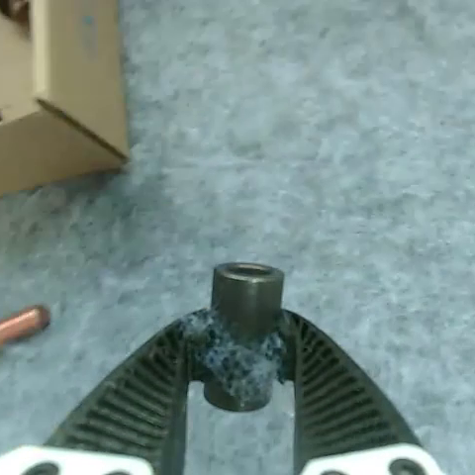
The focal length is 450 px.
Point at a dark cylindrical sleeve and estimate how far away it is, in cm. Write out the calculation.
Location: (247, 287)
Endpoints: (238, 410), (250, 264)
Size in the image = sqrt((250 - 238)^2 + (410 - 264)^2) = 146 px
True size ≈ 3.5 cm
Depth = focal length * true size / size in the image = 450 * 3.5 / 146 = 10.8 cm
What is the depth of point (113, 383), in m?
0.091
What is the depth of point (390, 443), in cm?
8.0
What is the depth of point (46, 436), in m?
0.173
